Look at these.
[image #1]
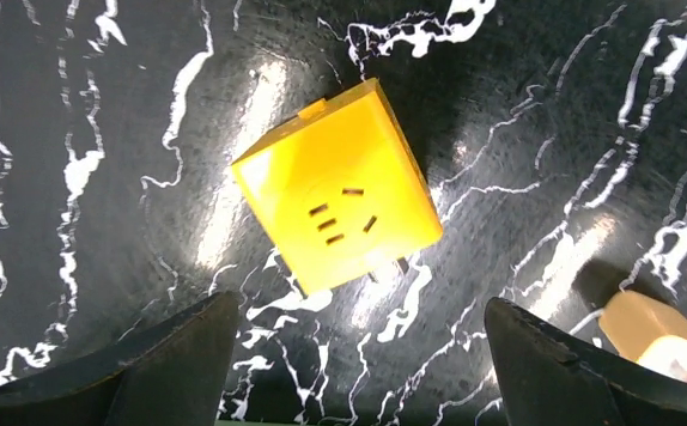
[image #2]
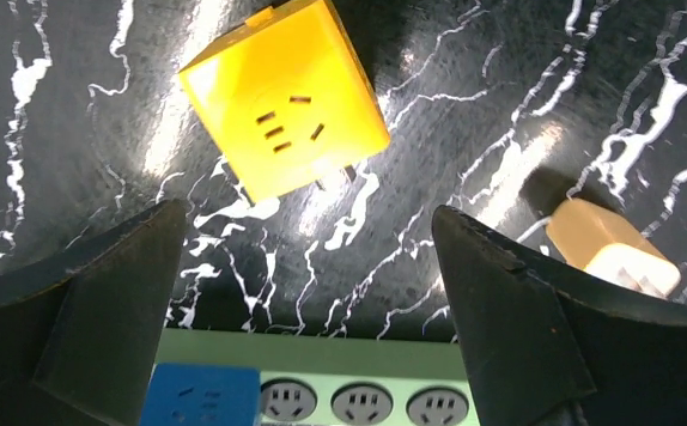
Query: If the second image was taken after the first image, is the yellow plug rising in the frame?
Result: yes
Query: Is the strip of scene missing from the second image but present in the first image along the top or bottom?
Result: top
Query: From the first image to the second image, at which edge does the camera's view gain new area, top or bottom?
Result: bottom
